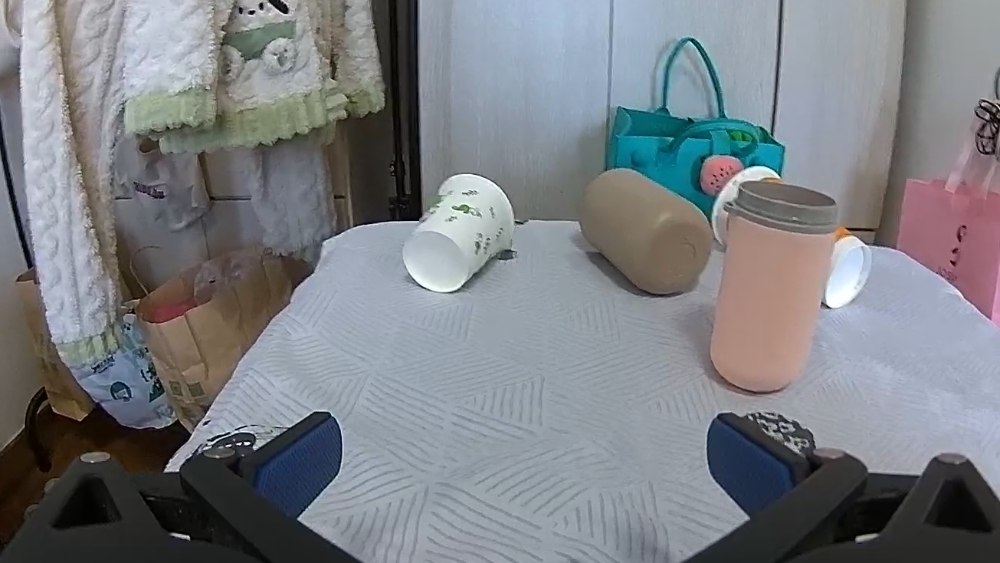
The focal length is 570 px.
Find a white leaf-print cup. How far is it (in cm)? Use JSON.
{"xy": [460, 242], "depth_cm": 39.3}
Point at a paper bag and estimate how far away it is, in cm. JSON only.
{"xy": [205, 317], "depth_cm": 88.2}
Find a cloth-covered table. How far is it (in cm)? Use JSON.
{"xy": [512, 394], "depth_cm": 30.3}
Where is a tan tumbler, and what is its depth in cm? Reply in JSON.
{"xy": [646, 242], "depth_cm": 39.2}
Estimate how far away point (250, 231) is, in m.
1.182
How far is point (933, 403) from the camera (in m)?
0.287
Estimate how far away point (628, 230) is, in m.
0.405
